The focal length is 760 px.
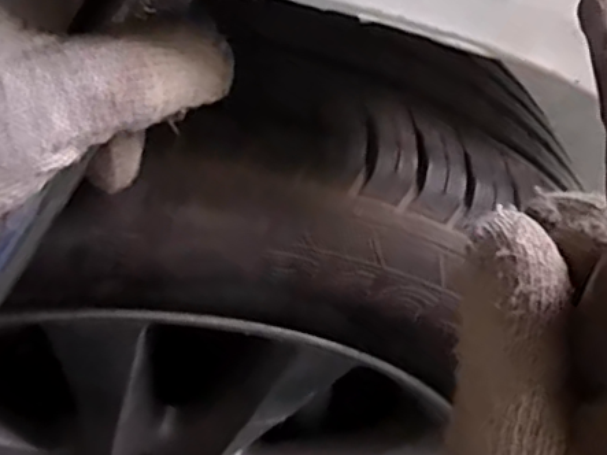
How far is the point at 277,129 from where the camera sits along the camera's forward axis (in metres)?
0.282

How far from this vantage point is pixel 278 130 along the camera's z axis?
283mm

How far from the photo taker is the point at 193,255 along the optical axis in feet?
0.953

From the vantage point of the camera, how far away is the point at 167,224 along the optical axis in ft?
0.923

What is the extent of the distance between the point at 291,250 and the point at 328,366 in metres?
0.096

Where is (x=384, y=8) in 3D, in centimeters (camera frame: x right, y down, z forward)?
(2.1, -5.8, 19.5)

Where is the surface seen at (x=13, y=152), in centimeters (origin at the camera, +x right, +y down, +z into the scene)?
(-7.5, -2.0, 20.2)

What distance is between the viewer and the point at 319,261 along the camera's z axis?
302 millimetres

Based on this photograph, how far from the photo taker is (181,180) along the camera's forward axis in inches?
10.88

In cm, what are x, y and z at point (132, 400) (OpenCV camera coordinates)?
(-8.3, 8.3, 38.7)

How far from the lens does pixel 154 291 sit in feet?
1.022

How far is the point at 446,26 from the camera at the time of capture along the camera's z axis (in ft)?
0.664

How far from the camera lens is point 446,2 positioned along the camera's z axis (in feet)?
0.647
